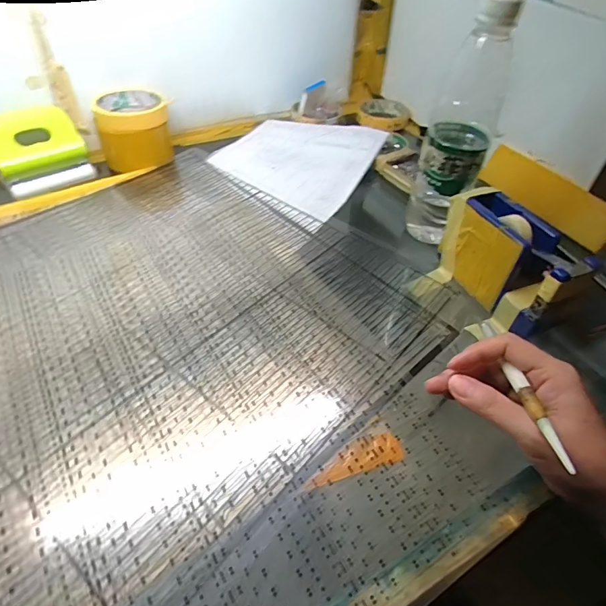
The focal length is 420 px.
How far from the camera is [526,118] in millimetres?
599

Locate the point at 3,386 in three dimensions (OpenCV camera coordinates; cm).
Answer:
(-23.0, 6.4, 32.6)

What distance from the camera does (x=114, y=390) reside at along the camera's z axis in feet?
1.06

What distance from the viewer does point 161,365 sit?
343 mm

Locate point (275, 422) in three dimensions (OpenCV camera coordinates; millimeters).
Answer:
(-20, 89, 308)

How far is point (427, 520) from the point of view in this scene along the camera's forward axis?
0.873 ft

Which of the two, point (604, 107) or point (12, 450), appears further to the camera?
point (604, 107)

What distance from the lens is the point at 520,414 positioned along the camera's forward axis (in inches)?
10.21

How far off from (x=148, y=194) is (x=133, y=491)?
0.38 meters

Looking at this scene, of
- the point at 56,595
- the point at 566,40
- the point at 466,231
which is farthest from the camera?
the point at 566,40

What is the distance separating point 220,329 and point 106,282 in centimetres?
13.2

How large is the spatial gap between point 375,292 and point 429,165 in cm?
14.1

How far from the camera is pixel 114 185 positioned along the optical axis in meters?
0.55

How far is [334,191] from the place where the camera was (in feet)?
1.79

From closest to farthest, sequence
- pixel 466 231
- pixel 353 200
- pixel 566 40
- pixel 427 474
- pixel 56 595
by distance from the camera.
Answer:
1. pixel 56 595
2. pixel 427 474
3. pixel 466 231
4. pixel 566 40
5. pixel 353 200

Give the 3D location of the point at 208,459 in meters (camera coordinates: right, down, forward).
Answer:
(-0.064, 0.107, 0.287)

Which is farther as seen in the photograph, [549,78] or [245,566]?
[549,78]

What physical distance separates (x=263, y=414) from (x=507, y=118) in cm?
59.0

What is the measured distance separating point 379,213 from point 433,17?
0.39 m

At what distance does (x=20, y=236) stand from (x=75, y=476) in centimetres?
30.4

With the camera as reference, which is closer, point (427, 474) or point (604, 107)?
point (427, 474)

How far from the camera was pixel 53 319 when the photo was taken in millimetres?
376

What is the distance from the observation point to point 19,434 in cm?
29.8
